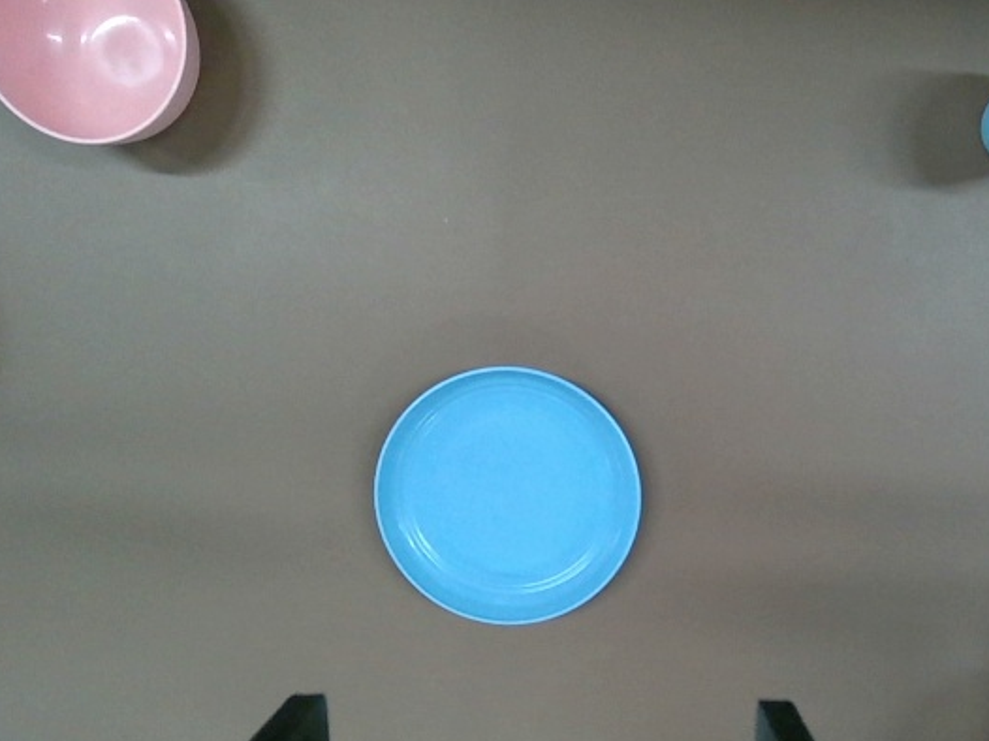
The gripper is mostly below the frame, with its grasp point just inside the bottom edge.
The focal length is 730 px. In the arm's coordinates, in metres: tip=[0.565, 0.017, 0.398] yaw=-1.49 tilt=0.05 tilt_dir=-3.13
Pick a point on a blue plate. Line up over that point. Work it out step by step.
Blue plate: at (506, 472)
Going straight down, the gripper lands at: (579, 445)
Gap right in the picture ≈ -0.056 m
Gap up in the picture ≈ -0.022 m
Picture right, in the arm's axes = (cos(yaw), sin(yaw)) = (cos(-1.49), sin(-1.49)) = (0.081, -0.997)
Picture up, in the arm's axes = (-sin(yaw), cos(yaw)) = (0.997, 0.081)
Move = gap right × picture right + gap up × picture up = -0.056 × (0.081, -0.997) + (-0.022) × (0.997, 0.081) = (-0.026, 0.054) m
New position = tip + move = (0.565, 0.017) + (-0.026, 0.054) = (0.539, 0.071) m
Distance to move = √((-0.026)² + 0.054²) = 0.060 m
Lined up already (within 0.02 m)? 0.060 ≥ 0.02, so no
